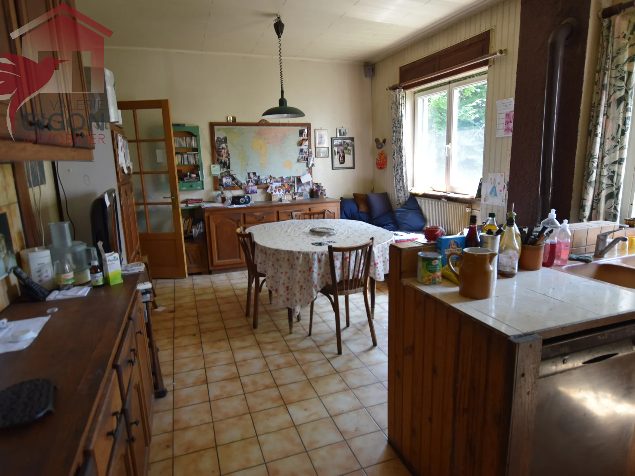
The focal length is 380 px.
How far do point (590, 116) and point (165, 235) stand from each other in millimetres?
4041

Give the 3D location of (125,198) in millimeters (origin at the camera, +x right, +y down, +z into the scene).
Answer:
(-1571, -326, 3186)

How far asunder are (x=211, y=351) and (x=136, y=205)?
88.4 inches

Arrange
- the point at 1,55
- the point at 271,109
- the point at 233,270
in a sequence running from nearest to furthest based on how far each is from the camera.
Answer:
1. the point at 1,55
2. the point at 271,109
3. the point at 233,270

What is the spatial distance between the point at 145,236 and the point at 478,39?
3.98 m

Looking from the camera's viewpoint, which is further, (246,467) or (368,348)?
(368,348)

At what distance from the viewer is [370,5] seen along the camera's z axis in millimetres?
3371

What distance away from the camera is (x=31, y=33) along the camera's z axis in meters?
1.38

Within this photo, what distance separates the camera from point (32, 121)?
4.21ft

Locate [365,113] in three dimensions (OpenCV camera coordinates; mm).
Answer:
(710, -1817, 5576)

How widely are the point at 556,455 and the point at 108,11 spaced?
4.25 meters

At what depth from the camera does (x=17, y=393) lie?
0.98m

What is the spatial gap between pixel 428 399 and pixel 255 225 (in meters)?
2.68

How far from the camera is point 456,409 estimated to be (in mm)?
1338

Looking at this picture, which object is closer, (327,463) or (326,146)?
(327,463)

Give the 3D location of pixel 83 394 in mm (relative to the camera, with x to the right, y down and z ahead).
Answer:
(-601, 403, 1002)

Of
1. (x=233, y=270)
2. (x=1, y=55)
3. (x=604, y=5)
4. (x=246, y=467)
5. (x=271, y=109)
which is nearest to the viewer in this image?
(x=1, y=55)

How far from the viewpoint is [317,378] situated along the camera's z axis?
8.05 feet

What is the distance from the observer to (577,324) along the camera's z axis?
1.18 m

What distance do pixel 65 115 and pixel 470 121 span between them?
3.71 m

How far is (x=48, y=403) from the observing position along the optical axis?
37.1 inches

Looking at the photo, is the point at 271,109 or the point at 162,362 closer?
the point at 162,362

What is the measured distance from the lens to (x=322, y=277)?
2.79 metres
